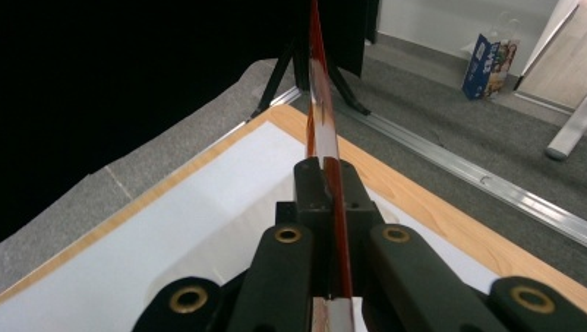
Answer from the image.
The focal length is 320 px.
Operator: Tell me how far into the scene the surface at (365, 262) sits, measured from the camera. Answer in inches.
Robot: Around 3.1 in.
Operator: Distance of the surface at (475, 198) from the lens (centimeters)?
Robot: Around 115.2 cm.
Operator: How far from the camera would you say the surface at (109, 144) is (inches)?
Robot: Around 47.5 in.
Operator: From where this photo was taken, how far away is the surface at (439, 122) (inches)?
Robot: Around 55.1 in.
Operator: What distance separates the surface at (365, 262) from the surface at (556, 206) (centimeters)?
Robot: Around 135.8 cm.
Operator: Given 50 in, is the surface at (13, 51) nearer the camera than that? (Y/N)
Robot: Y.
